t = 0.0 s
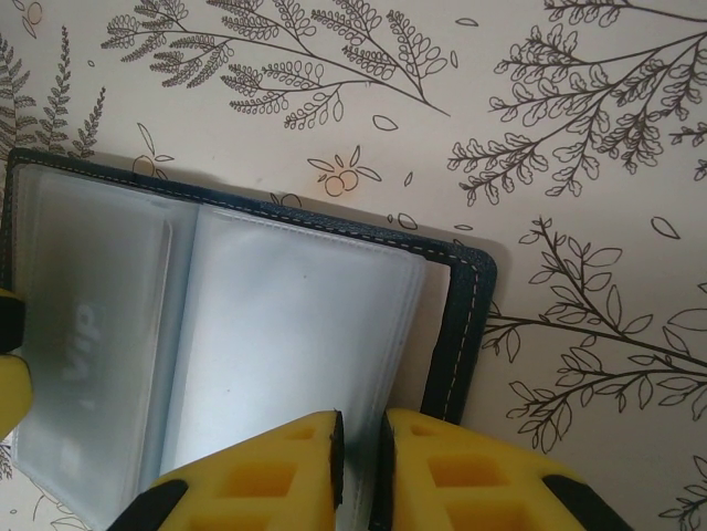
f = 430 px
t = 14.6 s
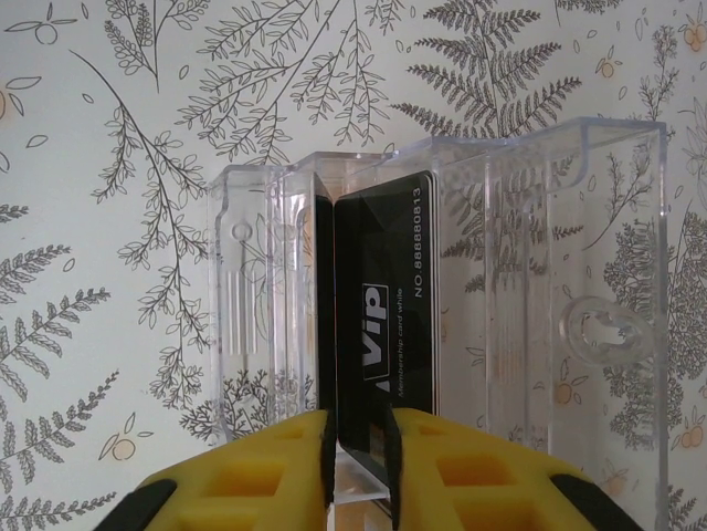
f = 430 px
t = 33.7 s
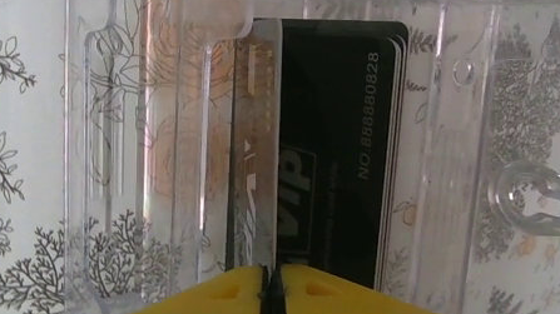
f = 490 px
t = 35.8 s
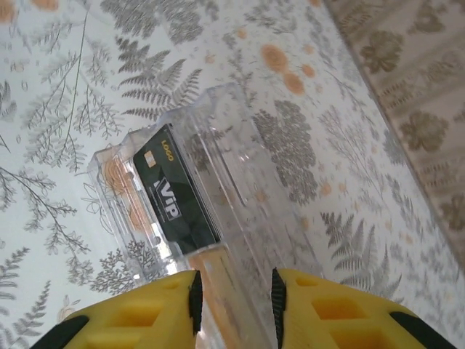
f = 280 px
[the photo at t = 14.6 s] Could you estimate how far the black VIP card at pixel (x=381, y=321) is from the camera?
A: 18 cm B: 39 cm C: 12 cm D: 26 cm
C
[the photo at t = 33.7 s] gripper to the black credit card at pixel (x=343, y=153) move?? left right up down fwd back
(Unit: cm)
right: 2 cm, up: 2 cm, forward: 2 cm
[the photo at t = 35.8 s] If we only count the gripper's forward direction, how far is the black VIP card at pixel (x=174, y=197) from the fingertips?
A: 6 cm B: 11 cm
B
